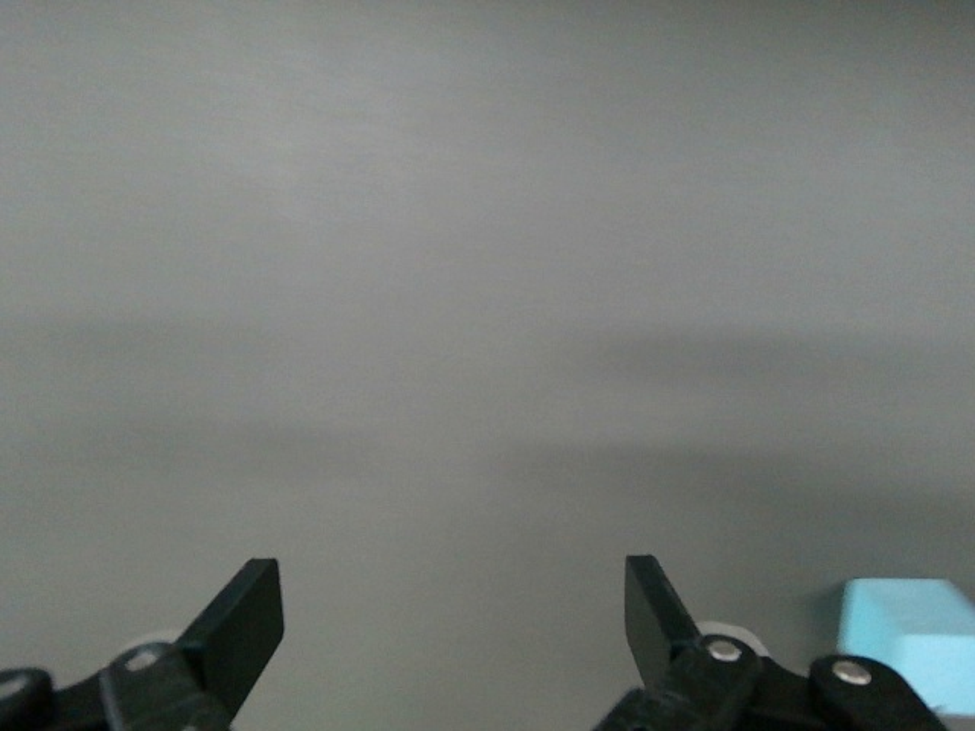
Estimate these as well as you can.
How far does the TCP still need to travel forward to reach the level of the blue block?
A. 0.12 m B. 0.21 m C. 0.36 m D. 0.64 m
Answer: B. 0.21 m
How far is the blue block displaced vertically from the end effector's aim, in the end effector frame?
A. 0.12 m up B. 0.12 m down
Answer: B. 0.12 m down
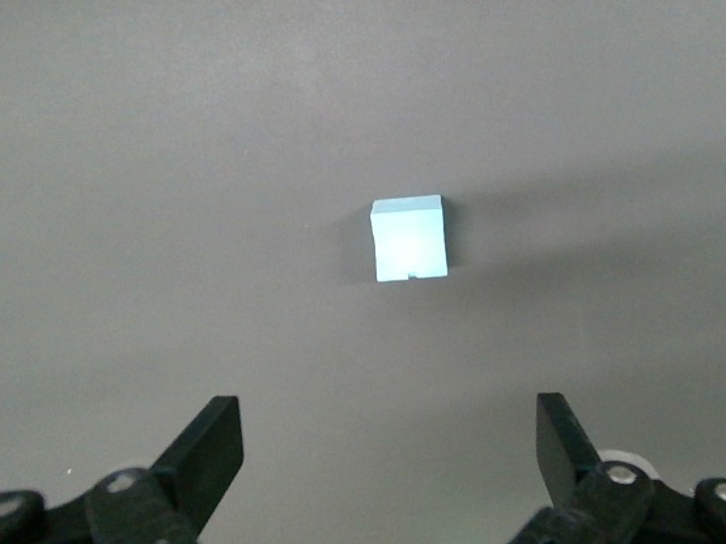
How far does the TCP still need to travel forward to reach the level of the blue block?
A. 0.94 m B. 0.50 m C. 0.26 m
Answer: C. 0.26 m
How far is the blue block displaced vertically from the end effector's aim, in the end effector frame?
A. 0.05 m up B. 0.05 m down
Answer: A. 0.05 m up
